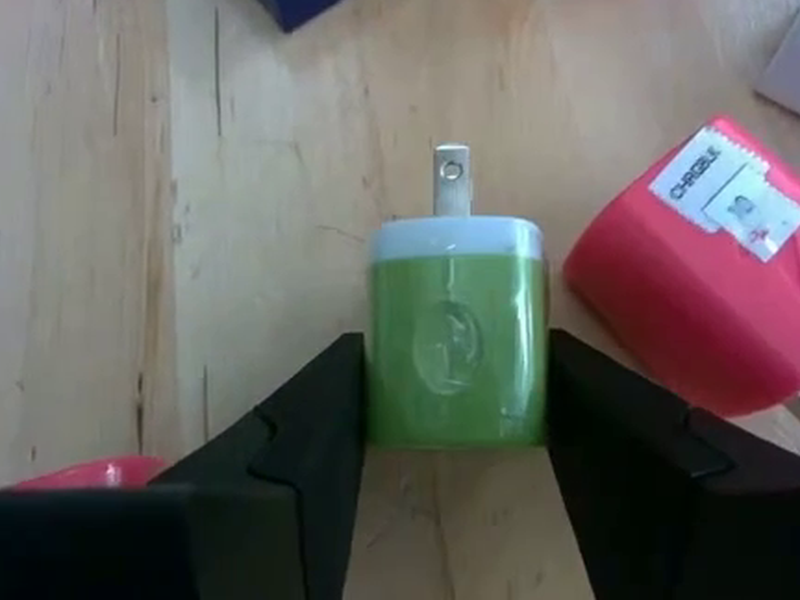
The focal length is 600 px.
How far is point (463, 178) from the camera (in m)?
0.11
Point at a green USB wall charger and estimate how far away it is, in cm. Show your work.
Pixel: (458, 269)
Endpoints: (371, 296), (545, 296)
Apparent size = 545 - 371 = 174 px
Physical size ≈ 2.7 cm
Distance from the camera = focal length * physical size / apparent size = 600 * 2.7 / 174 = 9.3 cm
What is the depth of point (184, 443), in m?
0.11
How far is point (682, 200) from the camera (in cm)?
9.3
